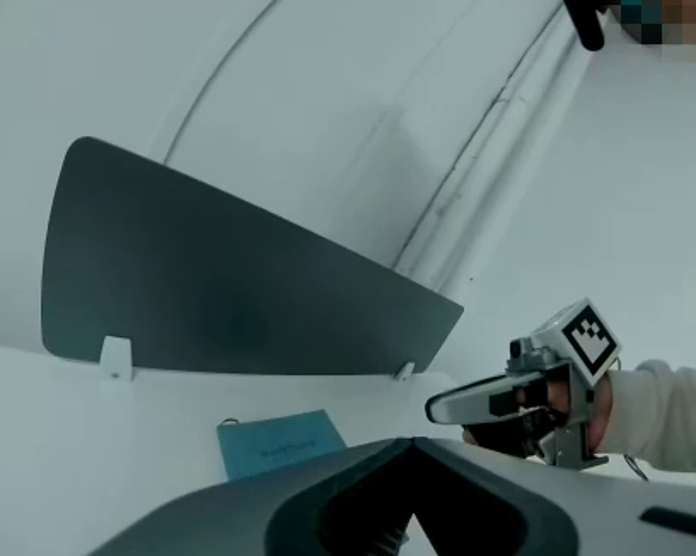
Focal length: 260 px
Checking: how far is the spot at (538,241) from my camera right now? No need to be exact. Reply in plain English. Around 78 cm.
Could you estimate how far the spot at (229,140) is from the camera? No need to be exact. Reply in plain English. Approximately 36 cm.
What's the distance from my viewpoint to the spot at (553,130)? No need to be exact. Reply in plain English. Somewhere near 65 cm.
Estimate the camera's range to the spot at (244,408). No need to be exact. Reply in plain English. I'd estimate 35 cm.
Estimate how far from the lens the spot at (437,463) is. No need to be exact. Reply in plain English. Looks like 7 cm.
